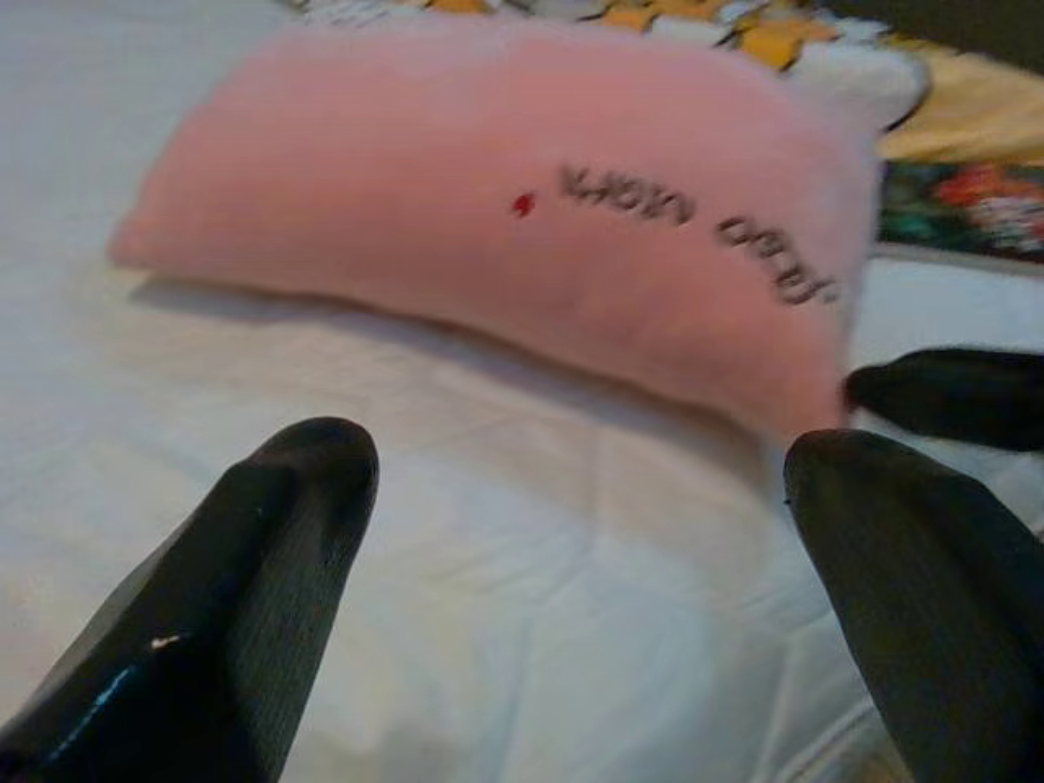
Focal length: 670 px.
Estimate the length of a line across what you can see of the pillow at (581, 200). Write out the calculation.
Actual size ~ 32.1 cm
Endpoints: (208, 101), (857, 273)
Size in the image = sqrt((857 - 208)**2 + (273 - 101)**2) = 671 px
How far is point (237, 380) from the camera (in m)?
0.326
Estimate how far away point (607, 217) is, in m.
0.282
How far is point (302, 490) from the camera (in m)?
0.075
